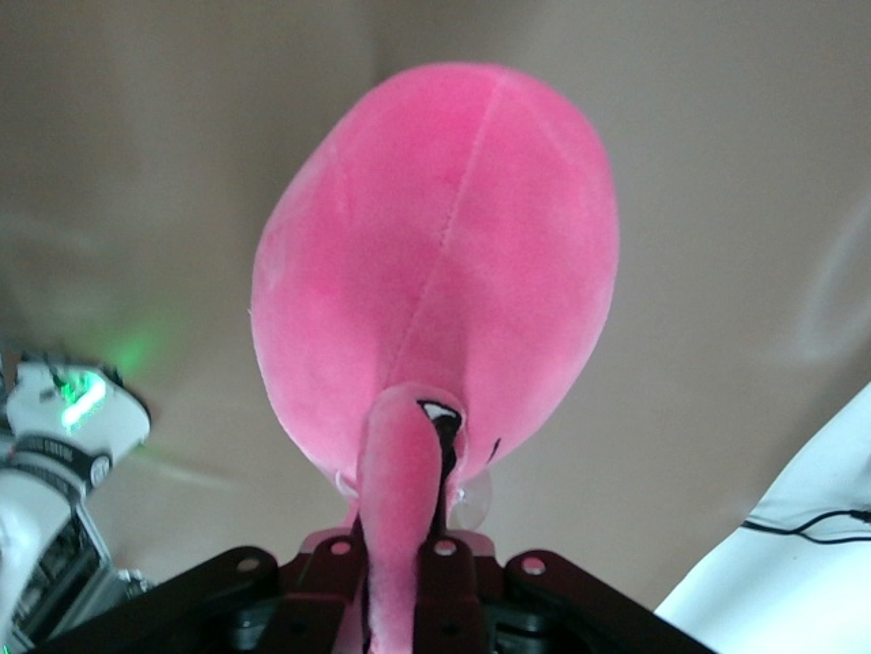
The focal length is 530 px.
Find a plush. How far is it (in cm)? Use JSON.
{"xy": [437, 258], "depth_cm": 15.8}
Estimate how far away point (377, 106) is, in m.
0.18
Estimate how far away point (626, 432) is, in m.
0.72
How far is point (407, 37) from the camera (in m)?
0.46
